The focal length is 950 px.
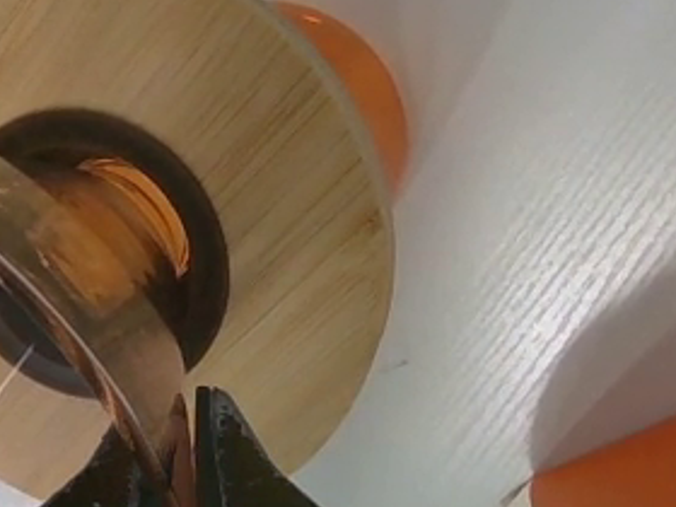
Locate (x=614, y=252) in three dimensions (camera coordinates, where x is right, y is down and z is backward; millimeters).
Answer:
(83, 0, -305)

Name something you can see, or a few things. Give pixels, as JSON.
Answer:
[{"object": "flat wooden ring", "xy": [230, 97]}]

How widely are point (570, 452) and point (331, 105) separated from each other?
20.3 cm

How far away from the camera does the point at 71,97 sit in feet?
0.567

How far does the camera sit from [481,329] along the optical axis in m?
0.320

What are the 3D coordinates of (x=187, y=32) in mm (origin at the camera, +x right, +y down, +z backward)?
(-27, -39, -166)

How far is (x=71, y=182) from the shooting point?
0.552ft

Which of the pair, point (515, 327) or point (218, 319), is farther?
point (515, 327)

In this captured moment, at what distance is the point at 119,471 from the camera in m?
0.100

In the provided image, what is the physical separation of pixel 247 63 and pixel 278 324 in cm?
4.9

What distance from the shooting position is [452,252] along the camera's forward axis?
1.030ft

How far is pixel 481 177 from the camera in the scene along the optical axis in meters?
0.306

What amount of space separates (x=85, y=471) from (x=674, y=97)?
23.5cm

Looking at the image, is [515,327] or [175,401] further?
[515,327]

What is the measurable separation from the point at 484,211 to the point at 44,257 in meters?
0.204

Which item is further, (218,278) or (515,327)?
(515,327)

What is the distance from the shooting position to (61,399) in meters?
0.190

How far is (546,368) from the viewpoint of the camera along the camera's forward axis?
320mm
